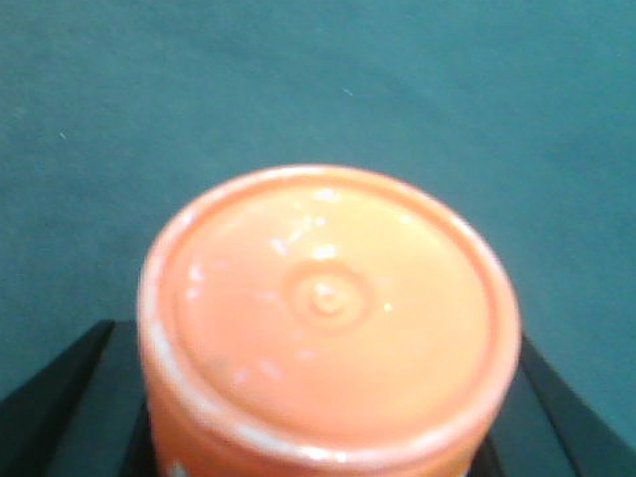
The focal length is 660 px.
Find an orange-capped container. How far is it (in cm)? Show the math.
Pixel: (329, 321)
Edge pixels: (141, 343), (518, 343)
Size in pixels = 518 - 141 = 377 px
True size ~ 4.5 cm
Distance from the camera = focal length * true size / size in pixels = 660 * 4.5 / 377 = 7.9 cm
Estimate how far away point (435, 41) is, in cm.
55.0
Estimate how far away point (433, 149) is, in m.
0.486
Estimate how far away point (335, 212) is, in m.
0.093
